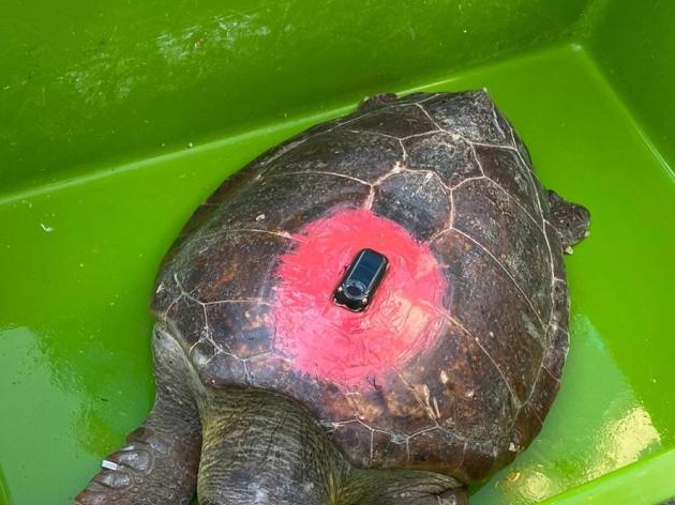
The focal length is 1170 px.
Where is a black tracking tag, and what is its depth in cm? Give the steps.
Pixel: (360, 280)
Edge pixels: (345, 307), (377, 251)
Apparent size = sqrt((377 - 345)^2 + (307 - 251)^2) = 64 px
Actual size: about 8.7 cm
Distance = focal length * actual size / apparent size = 1170 * 8.7 / 64 = 159.0 cm
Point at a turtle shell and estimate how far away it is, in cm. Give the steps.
Pixel: (429, 299)
Edge pixels: (184, 228), (567, 337)
Apparent size = sqrt((567 - 184)^2 + (337 - 228)^2) = 398 px
Actual size: about 57.0 cm
Distance = focal length * actual size / apparent size = 1170 * 57.0 / 398 = 167.6 cm
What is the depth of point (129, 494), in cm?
170.8
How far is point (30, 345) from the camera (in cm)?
191.8
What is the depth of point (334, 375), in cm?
157.5
